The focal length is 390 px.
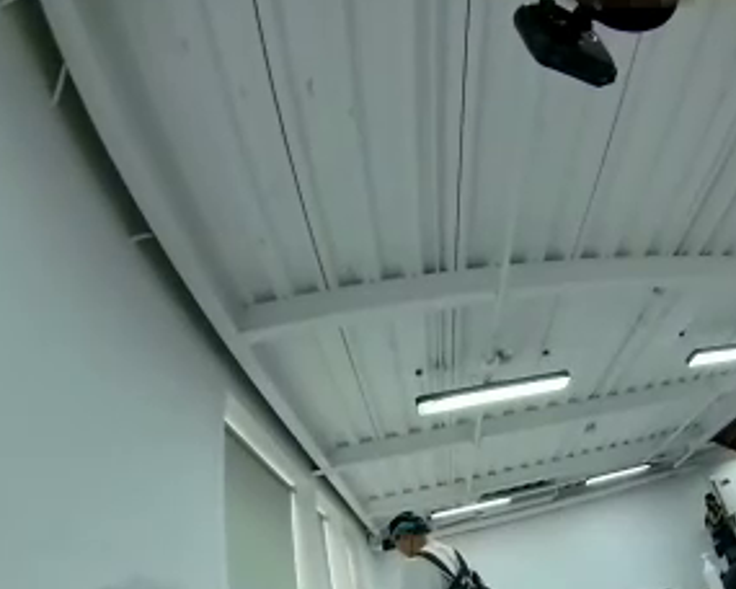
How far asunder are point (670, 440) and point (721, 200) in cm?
346.2

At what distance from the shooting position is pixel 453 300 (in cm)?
256.5

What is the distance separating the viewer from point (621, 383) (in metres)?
3.358

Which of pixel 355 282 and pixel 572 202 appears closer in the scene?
pixel 572 202

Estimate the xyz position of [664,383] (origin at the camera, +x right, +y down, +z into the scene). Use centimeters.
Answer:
(313.2, 75.6, 333.1)

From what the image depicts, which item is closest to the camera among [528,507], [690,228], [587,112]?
[587,112]

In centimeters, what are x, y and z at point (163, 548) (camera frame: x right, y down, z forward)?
(-86.8, 90.3, 130.5)

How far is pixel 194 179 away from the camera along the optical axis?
219.6 centimetres

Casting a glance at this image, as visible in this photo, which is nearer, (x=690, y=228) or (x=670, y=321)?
(x=690, y=228)

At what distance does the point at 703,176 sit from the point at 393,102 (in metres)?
1.862

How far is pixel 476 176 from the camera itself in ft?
7.201

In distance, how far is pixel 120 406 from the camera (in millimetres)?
1354

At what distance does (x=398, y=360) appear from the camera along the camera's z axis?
319.4 cm

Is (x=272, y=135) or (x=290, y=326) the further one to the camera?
(x=290, y=326)

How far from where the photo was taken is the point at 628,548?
340.6cm

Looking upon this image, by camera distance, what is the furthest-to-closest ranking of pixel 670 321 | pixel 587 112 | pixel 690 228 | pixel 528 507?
pixel 528 507 > pixel 670 321 > pixel 690 228 > pixel 587 112

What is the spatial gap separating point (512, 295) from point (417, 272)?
64.7 centimetres

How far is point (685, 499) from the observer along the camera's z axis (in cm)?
353.2

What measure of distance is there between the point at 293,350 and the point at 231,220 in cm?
111.1

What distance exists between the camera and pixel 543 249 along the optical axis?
2.466 meters

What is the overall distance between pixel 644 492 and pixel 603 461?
85.6 cm

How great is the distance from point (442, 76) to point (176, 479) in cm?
214.1

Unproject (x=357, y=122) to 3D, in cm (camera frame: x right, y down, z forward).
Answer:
(-7.3, -84.8, 203.9)
